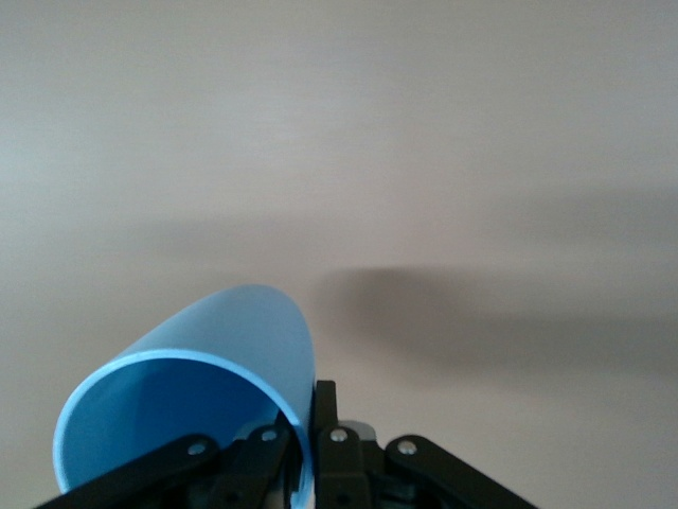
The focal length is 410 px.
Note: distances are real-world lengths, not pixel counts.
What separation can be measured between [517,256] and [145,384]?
214 mm

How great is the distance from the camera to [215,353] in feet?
0.388

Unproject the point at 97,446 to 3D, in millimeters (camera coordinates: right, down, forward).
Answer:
(-86, 67, 142)

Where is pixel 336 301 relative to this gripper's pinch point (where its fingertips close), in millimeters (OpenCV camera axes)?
(7, -27, 131)

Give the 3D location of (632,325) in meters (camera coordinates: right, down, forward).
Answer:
(0.174, 0.041, 0.242)

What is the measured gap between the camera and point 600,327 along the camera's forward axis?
24.8 cm

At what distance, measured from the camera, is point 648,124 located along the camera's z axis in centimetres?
21.7

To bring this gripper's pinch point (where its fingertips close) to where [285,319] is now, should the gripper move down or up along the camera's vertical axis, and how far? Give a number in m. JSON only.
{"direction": "up", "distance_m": 0.027}

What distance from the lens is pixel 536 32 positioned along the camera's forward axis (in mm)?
221

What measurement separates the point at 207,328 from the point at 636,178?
0.235 metres

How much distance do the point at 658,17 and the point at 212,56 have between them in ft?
0.847

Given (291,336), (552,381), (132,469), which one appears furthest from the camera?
(552,381)

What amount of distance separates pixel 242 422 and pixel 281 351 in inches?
2.36

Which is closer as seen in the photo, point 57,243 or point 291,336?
point 291,336

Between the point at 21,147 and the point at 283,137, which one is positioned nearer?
the point at 283,137

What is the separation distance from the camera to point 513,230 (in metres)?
0.249

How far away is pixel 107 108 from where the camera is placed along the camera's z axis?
1.023ft

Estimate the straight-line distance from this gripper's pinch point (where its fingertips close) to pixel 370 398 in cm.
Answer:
15.3

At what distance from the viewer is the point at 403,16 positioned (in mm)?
238

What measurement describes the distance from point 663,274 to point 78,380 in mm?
482

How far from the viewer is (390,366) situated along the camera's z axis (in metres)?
0.295

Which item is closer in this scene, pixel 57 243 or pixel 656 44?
pixel 656 44

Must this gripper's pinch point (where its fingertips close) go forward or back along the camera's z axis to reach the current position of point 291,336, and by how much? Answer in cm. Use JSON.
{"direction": "forward", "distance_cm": 2.8}

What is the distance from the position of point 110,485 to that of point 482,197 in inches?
8.93

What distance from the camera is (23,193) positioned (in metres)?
0.358

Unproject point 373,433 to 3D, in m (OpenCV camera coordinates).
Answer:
(0.011, 0.059, 0.137)

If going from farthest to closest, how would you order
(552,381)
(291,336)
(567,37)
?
(552,381) > (567,37) > (291,336)
